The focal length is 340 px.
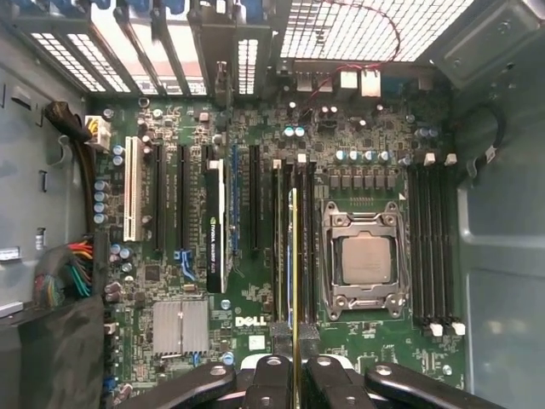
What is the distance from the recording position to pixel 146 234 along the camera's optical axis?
28.5 cm

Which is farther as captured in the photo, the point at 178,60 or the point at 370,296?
the point at 370,296

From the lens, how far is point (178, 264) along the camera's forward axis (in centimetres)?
28.6

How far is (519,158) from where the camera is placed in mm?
246

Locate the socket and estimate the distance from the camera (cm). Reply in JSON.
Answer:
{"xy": [366, 261], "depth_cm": 29.2}

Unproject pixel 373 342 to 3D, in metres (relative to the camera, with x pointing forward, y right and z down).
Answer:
(0.295, 0.090, 0.116)

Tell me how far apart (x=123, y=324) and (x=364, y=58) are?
0.966ft

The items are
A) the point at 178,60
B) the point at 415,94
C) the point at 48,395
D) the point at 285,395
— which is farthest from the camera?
the point at 415,94

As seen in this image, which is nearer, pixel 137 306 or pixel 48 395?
pixel 48 395

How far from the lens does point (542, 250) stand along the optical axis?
225 millimetres

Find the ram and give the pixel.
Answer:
[295,256]

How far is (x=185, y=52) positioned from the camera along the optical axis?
0.732 ft

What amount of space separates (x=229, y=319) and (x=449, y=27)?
275 mm

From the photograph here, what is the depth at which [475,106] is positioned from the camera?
28.2 centimetres

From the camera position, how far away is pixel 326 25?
22.6 cm

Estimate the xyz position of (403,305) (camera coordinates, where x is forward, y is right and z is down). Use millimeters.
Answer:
(296, 116, 85)

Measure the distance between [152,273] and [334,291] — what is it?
0.508ft

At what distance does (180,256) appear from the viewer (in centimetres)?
27.1

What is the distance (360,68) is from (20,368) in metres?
0.30
